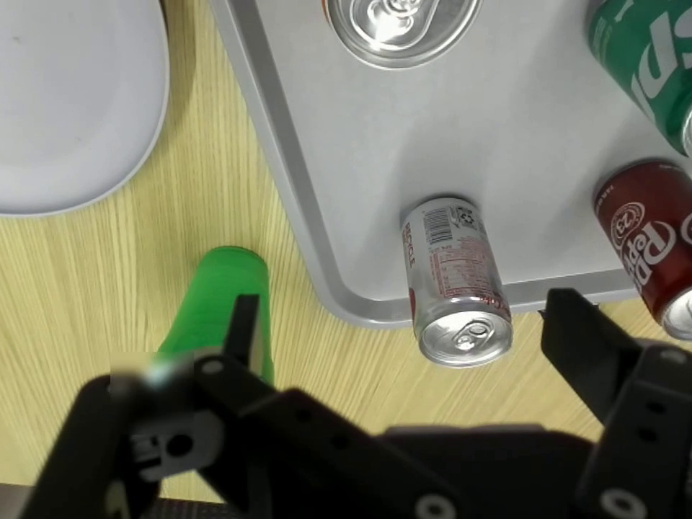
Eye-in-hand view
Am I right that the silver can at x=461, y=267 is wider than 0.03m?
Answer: Yes
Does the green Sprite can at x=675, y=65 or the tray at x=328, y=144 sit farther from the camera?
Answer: tray
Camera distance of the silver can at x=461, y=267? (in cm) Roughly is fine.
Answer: 31
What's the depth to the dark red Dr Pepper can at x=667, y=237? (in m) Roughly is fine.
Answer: 0.29
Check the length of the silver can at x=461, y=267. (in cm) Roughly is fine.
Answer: 11
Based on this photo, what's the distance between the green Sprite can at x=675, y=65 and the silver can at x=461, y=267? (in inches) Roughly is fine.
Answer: 6
